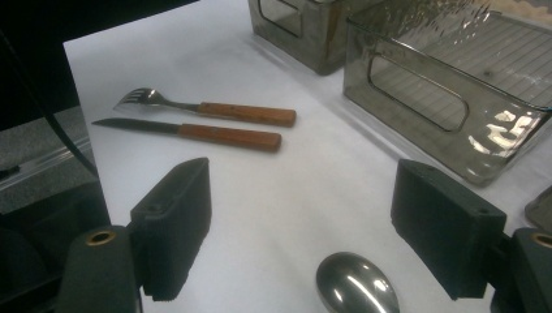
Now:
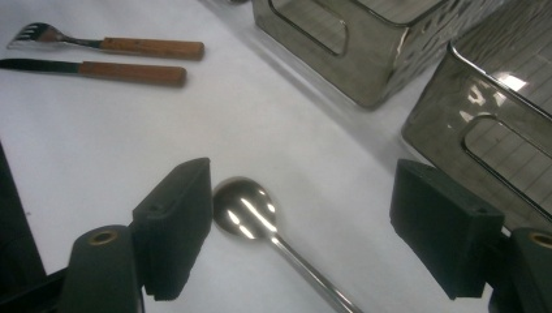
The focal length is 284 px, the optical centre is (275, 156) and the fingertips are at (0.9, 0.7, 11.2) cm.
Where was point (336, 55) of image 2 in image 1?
[447, 131]
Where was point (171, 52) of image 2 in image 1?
[264, 118]
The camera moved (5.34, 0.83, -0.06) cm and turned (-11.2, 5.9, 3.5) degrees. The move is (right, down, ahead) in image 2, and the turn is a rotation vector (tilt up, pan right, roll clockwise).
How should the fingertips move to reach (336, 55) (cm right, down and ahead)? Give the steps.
Same point in image 1: (447, 131)
Lens distortion: small
Corrected for the turn = (447, 131) rotated by (11.2, -5.9, -3.5) degrees = (412, 67)
Parallax in x = 412 - 336 = 76 px
Pixels from centre = 412 - 275 = 137 px
Depth = (focal length * move right - pixels from centre * move ahead) / parallax = (284 * 5.34 - 137 * (-0.06)) / 76 = (1516.56 - (-8.22)) / 76 = 1524.78 / 76 = 20.1 cm
Right of the camera = (x - centre x) * depth / focal length = (336 - 275) * 20.1 / 284 = 4.3 cm
Down from the camera = (y - centre y) * depth / focal length = (55 - 156) * 20.1 / 284 = -7.1 cm
Offset = (right, down, depth) - fingertips = (4.3, -7.1, 20.1) - (0.9, 0.7, 11.2) = (3.4, -7.8, 8.9) cm
If I closed now, would that point be between the fingertips? no
